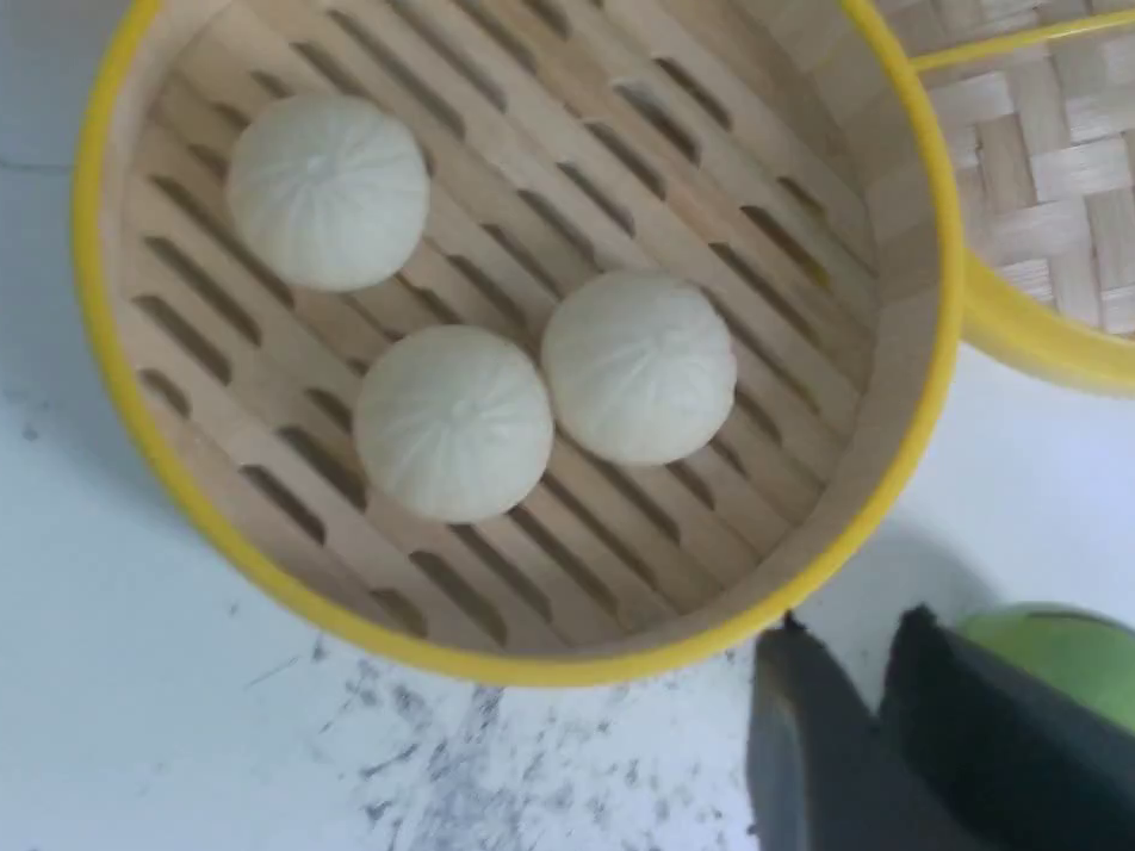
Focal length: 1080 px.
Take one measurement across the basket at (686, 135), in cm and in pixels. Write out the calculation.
Actual size ~ 21.1 cm
Edges: (92, 342), (956, 342)
Size in pixels = 956 - 92 = 864 px
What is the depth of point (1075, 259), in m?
0.319
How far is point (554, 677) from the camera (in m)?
0.260
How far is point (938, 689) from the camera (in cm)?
9.5
